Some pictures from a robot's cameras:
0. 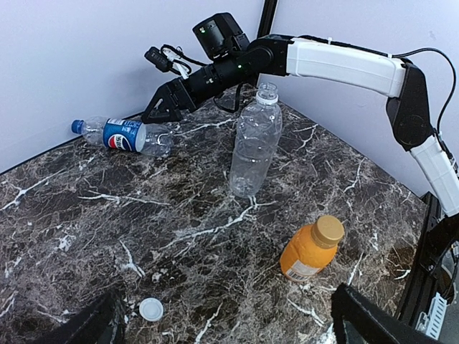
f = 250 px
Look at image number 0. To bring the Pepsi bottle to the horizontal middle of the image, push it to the right.
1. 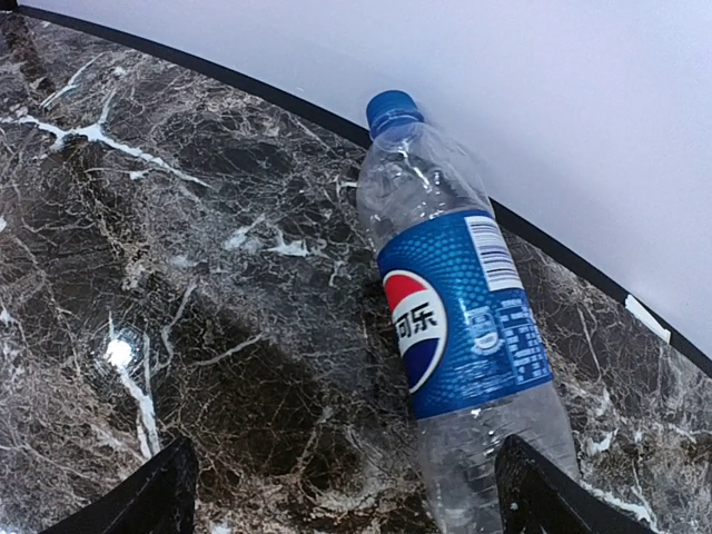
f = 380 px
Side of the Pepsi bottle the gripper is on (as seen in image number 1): left
